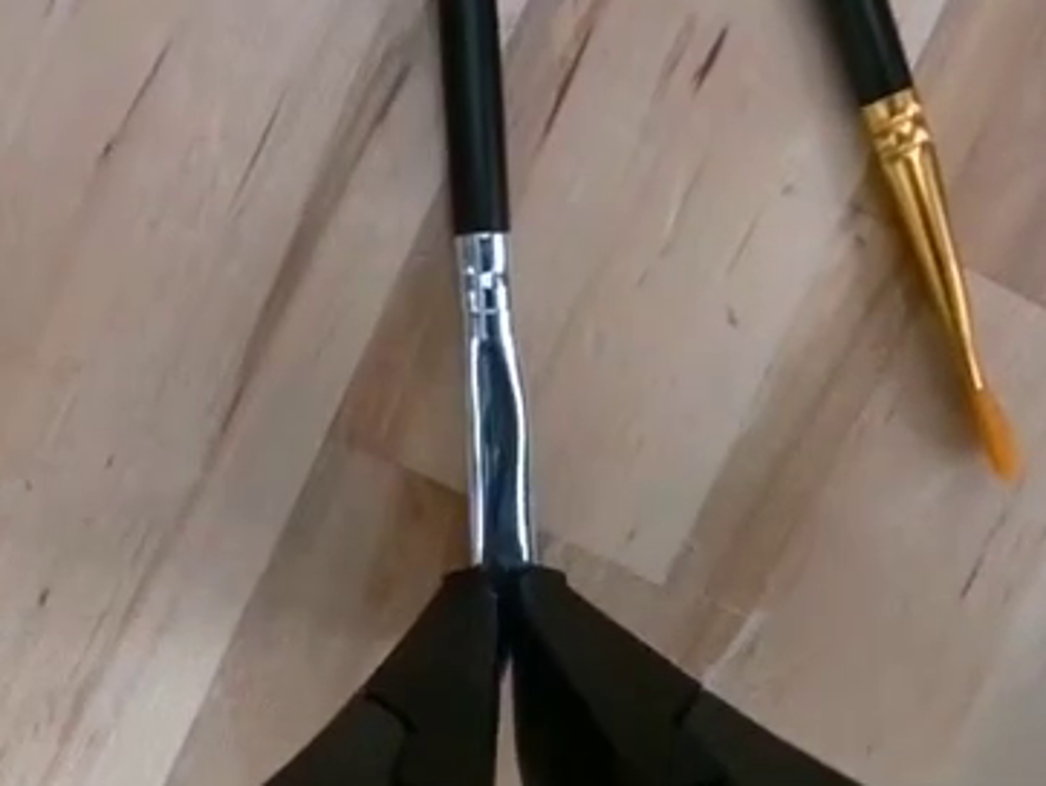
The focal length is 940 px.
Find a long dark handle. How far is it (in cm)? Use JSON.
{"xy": [472, 140], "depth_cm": 8.4}
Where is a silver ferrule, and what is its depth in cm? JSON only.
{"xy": [504, 547], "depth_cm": 9.2}
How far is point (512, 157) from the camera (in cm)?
8.5
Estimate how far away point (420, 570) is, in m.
0.09
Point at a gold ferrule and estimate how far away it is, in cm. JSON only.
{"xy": [897, 122], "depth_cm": 8.6}
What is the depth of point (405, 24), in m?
0.08
